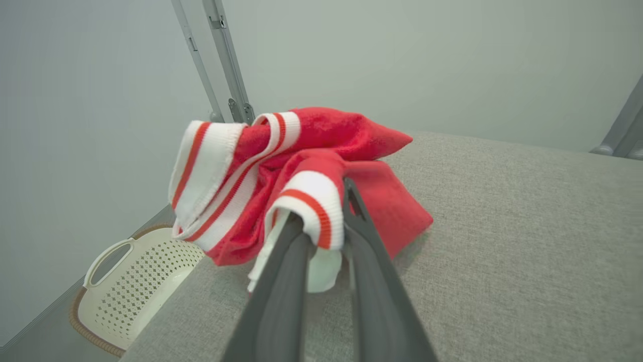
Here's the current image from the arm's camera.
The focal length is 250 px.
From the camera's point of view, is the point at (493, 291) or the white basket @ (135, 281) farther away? the white basket @ (135, 281)
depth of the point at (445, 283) approx. 17.5 cm
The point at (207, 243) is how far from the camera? approx. 14.3 cm
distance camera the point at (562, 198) approx. 22.2 cm
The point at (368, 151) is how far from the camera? approx. 15.4 cm
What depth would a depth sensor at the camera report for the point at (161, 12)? approx. 58.8 cm
